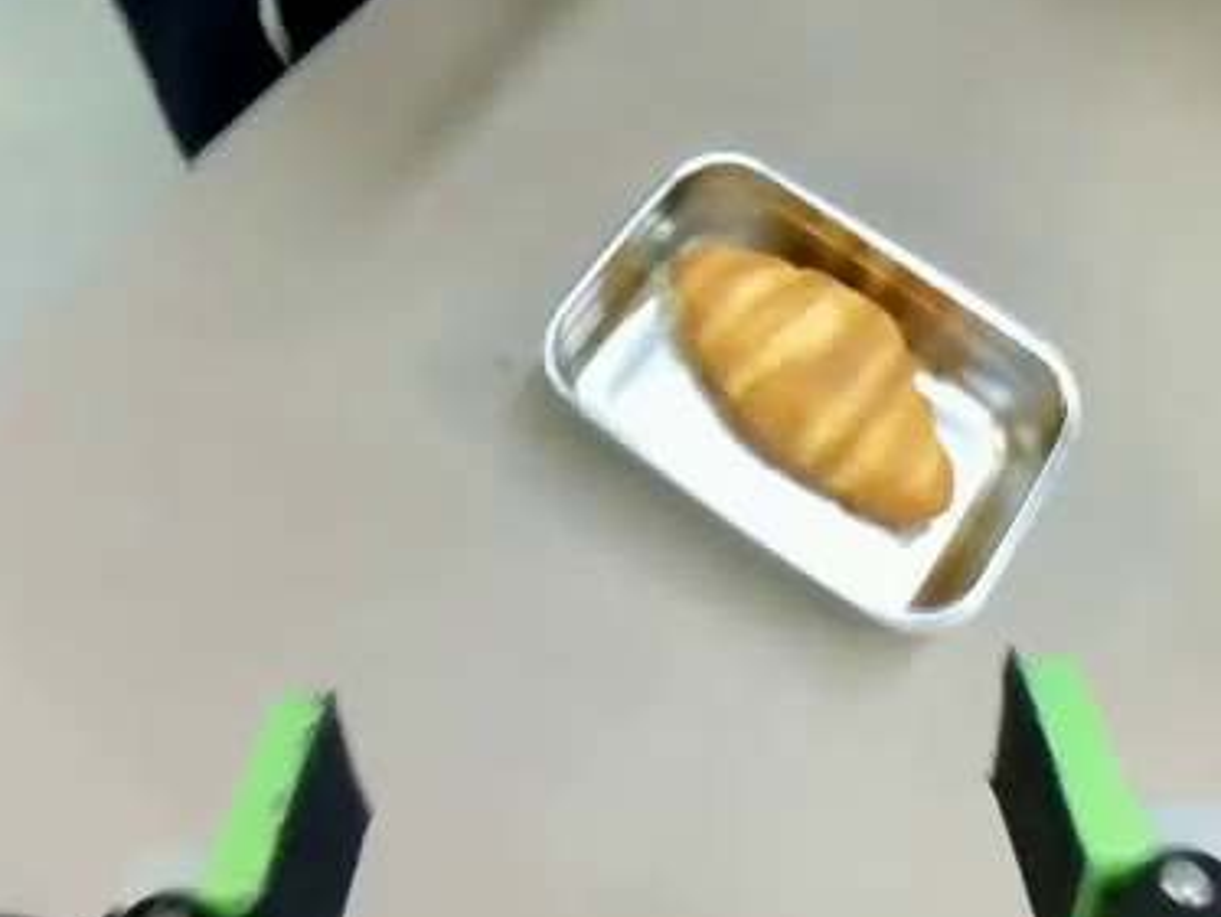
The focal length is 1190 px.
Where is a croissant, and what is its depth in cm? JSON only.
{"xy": [804, 370], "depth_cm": 44.5}
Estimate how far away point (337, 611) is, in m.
0.432
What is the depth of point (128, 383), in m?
0.457
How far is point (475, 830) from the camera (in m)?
0.406
